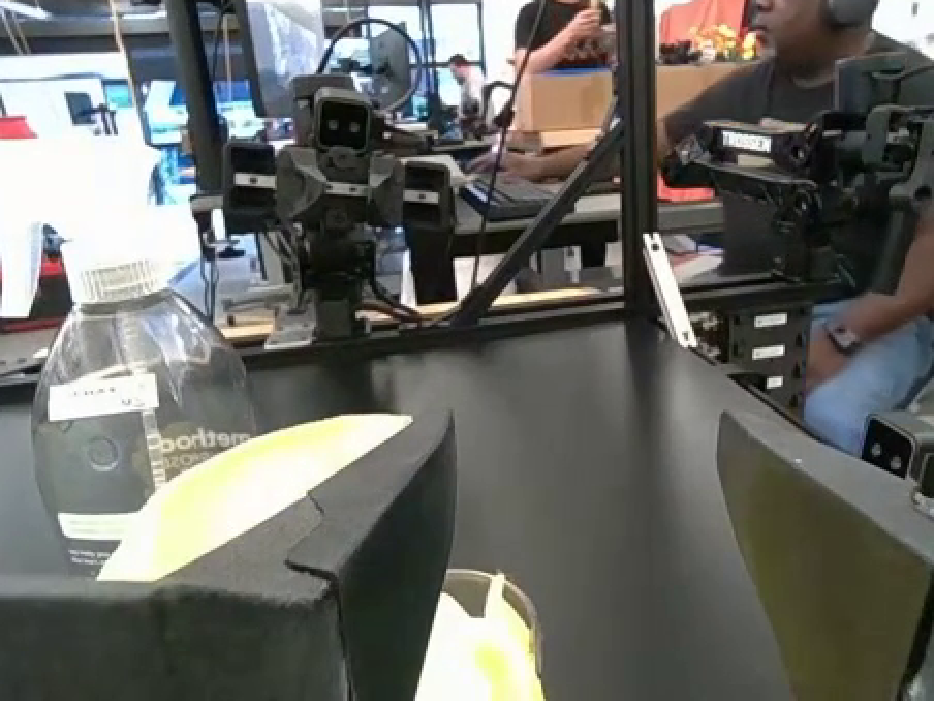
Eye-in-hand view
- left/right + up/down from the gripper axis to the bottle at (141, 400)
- 15.4 cm to the left, then 5.1 cm down
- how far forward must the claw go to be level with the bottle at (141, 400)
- 12.5 cm
